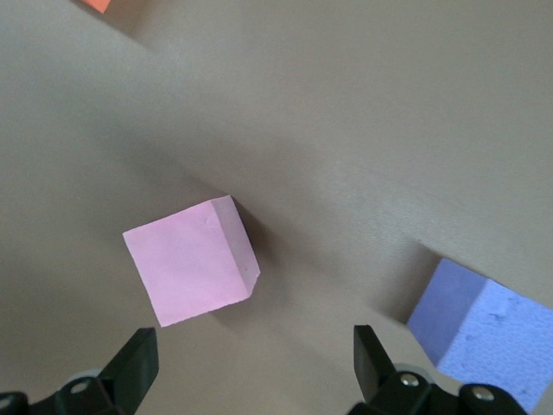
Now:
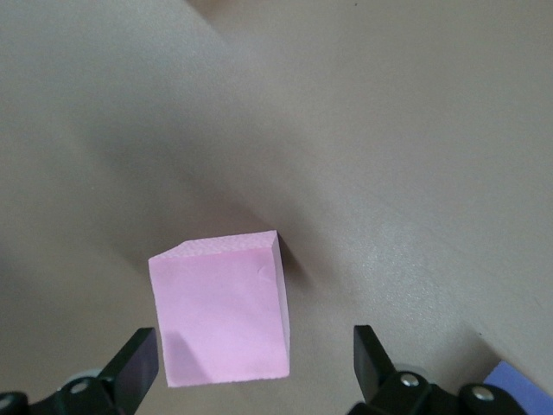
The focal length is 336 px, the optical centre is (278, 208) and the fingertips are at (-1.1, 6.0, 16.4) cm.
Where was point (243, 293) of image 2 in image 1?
[199, 241]
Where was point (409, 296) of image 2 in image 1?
[353, 223]
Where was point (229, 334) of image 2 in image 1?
[196, 275]
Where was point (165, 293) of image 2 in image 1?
[141, 256]
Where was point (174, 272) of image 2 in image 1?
[143, 238]
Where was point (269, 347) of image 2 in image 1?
[229, 279]
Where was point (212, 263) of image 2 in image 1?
[170, 224]
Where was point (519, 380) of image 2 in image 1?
[460, 270]
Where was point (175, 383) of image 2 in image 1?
[166, 323]
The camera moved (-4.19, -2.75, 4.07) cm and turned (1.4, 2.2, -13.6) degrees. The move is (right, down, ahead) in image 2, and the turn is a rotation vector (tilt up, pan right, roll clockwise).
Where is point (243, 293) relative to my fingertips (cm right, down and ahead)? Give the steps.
Match in image 1: (199, 241)
Lens distortion: small
Without the rotation = (199, 241) rotated by (-1.4, -2.2, 13.6) degrees = (179, 228)
Shift in y = 228 − 293 = -65 px
Pixels from centre = 228 − 208 = 20 px
Depth = (focal length × move down − pixels from centre × move ahead) ÷ shift = (336 × (-2.75) − 20 × 4.07) ÷ (-65) = (-924 − 81.4) ÷ (-65) = -1005.4 ÷ (-65) = 15.5 cm
Right of the camera = (x − centre x) × depth ÷ focal length = (243 − 278) × 15.5 ÷ 336 = -1.6 cm
Down from the camera = (y − centre y) × depth ÷ focal length = (293 − 208) × 15.5 ÷ 336 = 3.9 cm
Offset = (right, down, depth) − fingertips = (-1.6, 3.9, 15.5) − (-1.1, 6.0, 16.4) = (-0.5, -2.1, -0.9) cm
Between the fingers? no
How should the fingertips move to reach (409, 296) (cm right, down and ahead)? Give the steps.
Match in image 1: (353, 223)
Lens distortion: small
Without the rotation = (353, 223) rotated by (-1.4, -2.2, 13.6) degrees = (333, 247)
Shift in x = 333 − 409 = -76 px
Pixels from centre = 333 − 278 = 55 px
Depth = (focal length × move right − pixels from centre × move ahead) ÷ shift = (336 × (-4.19) − 55 × 4.07) ÷ (-76) = (-1407.84 − 223.85) ÷ (-76) = -1631.69 ÷ (-76) = 21.5 cm
Right of the camera = (x − centre x) × depth ÷ focal length = (409 − 278) × 21.5 ÷ 336 = 8.4 cm
Down from the camera = (y − centre y) × depth ÷ focal length = (296 − 208) × 21.5 ÷ 336 = 5.6 cm
Offset = (right, down, depth) − fingertips = (8.4, 5.6, 21.5) − (-1.1, 6.0, 16.4) = (9.5, -0.4, 5.1) cm
Between the fingers? no
